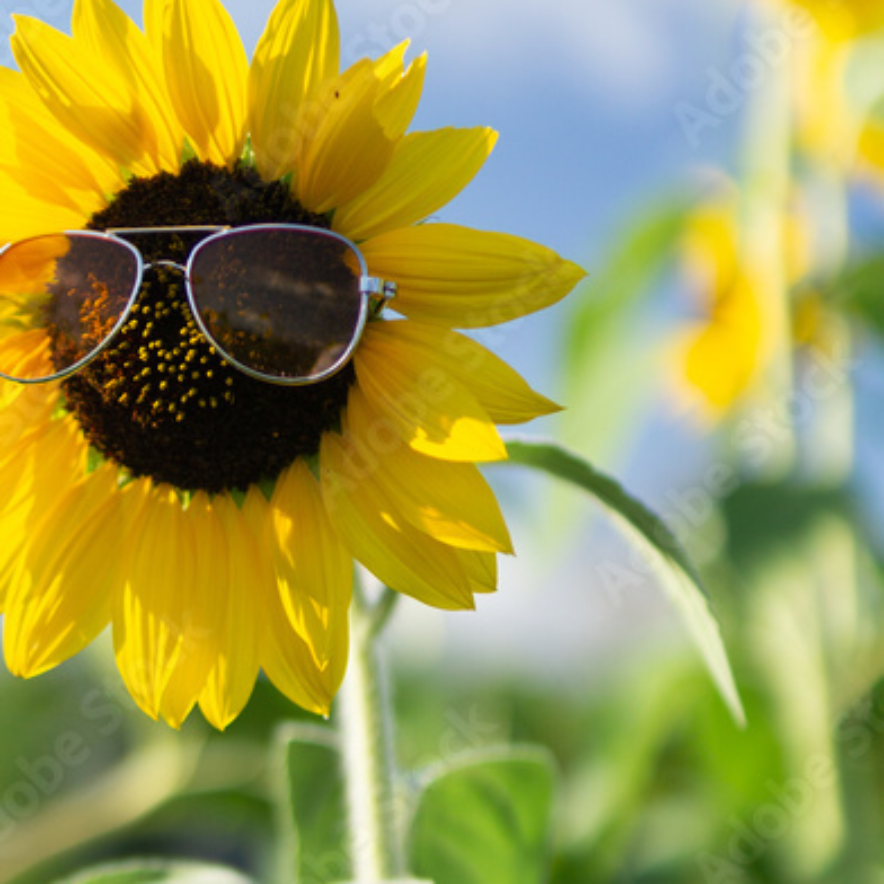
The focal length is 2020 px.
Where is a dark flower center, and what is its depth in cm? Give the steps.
Position in the image: (177, 361)
Edges: (186, 163), (204, 488)
Apparent size = sqrt((204 - 186)^2 + (488 - 163)^2) = 325 px
Real size: about 10.2 cm
Depth = focal length * real size / apparent size = 2020 * 10.2 / 325 = 63.4 cm
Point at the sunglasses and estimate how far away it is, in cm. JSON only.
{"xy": [224, 283], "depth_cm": 60.5}
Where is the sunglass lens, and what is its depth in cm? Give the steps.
Position in the image: (278, 298)
Edges: (190, 262), (357, 332)
Apparent size = sqrt((357 - 190)^2 + (332 - 262)^2) = 181 px
Real size: about 5.4 cm
Depth = focal length * real size / apparent size = 2020 * 5.4 / 181 = 60.3 cm
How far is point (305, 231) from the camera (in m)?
0.602
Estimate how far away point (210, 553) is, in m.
0.642
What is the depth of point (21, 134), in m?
0.623
